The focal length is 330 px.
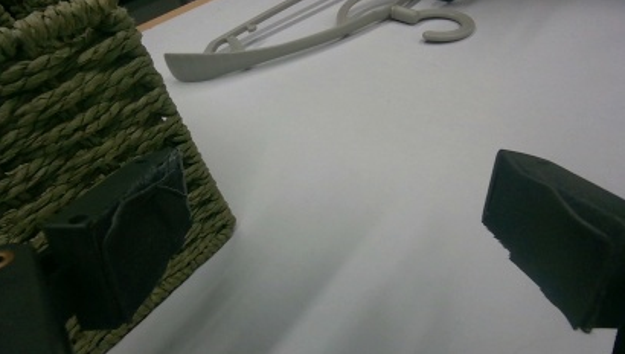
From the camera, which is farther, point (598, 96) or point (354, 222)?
point (598, 96)

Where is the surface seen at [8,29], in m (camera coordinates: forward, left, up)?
(0.085, 0.078, 0.038)

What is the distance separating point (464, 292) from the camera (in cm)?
14.1

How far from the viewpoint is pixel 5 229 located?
10.0cm

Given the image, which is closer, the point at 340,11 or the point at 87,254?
the point at 87,254

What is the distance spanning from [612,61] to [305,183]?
253 millimetres

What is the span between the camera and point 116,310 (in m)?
0.066

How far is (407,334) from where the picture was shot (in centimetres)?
13.2

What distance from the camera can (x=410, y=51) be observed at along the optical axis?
30.1cm

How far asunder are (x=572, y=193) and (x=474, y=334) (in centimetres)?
8.5

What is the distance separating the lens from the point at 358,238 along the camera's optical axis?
0.549 feet

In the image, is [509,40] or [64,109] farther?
[509,40]

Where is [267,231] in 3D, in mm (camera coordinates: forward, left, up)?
(178, 24, -29)

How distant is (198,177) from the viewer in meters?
0.148

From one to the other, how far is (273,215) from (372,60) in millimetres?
186

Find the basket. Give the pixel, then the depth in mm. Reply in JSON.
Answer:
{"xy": [75, 115], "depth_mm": 104}

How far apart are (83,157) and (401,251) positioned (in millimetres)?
136

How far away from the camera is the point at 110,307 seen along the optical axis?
0.066 meters
